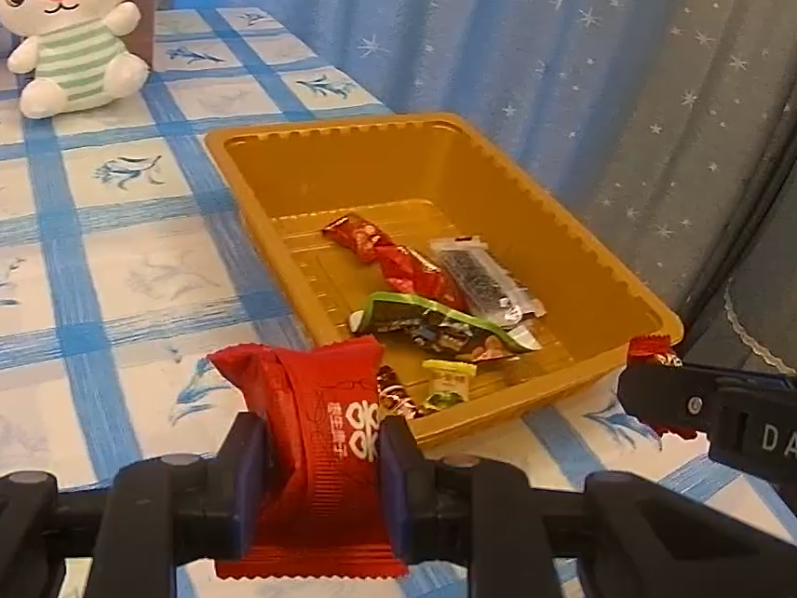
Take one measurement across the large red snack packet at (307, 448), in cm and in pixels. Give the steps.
Physical size ≈ 5.1 cm
Opposite edges: (304, 352), (311, 576)
Apparent size = √((311 − 304)² + (576 − 352)²) = 224 px
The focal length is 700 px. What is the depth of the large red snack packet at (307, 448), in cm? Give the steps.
Depth = focal length × physical size ÷ apparent size = 700 × 5.1 ÷ 224 = 15.9 cm
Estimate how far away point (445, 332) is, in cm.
41.4
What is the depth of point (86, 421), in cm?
35.1
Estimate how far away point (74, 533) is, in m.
0.090
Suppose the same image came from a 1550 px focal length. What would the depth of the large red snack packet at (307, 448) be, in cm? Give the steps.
Depth = focal length × physical size ÷ apparent size = 1550 × 5.1 ÷ 224 = 35.3 cm
